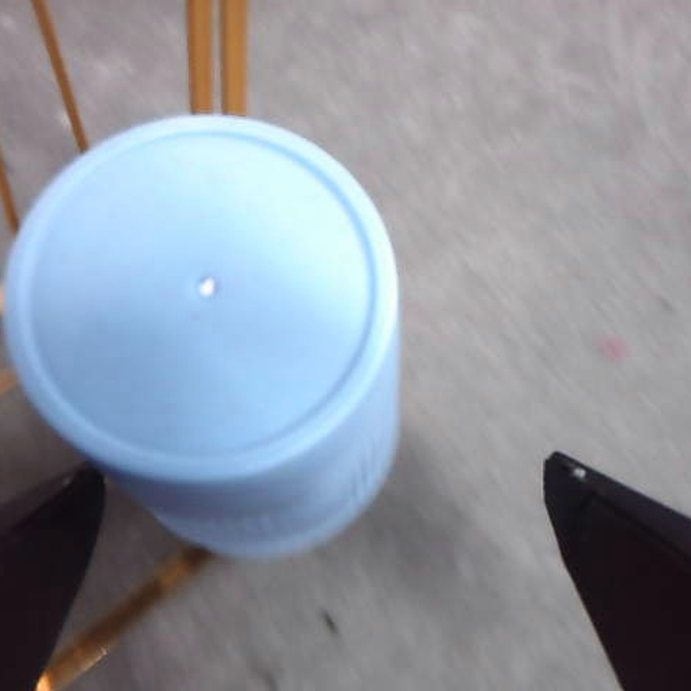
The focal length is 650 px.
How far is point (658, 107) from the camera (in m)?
0.357
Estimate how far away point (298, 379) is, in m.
0.100
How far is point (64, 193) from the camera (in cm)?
10.9
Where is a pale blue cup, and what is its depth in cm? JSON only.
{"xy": [202, 287], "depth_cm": 10.3}
